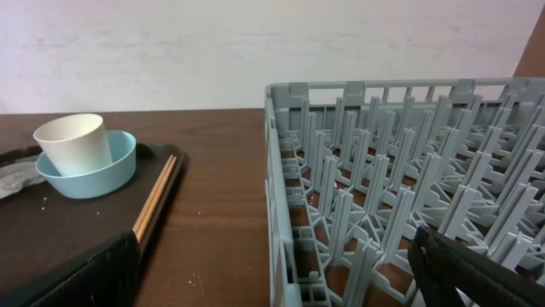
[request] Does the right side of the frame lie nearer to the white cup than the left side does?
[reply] no
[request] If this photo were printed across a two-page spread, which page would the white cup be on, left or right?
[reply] left
